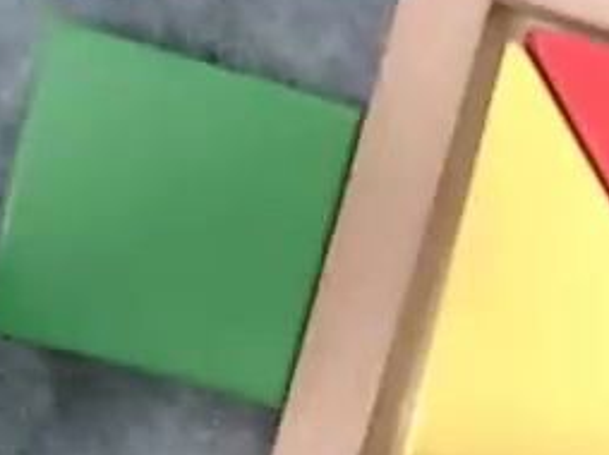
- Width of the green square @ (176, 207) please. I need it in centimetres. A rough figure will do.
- About 4 cm across.
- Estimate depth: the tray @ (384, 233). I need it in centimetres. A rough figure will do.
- It's 12 cm away.
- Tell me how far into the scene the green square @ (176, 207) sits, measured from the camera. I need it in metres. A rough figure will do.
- Roughly 0.12 m.
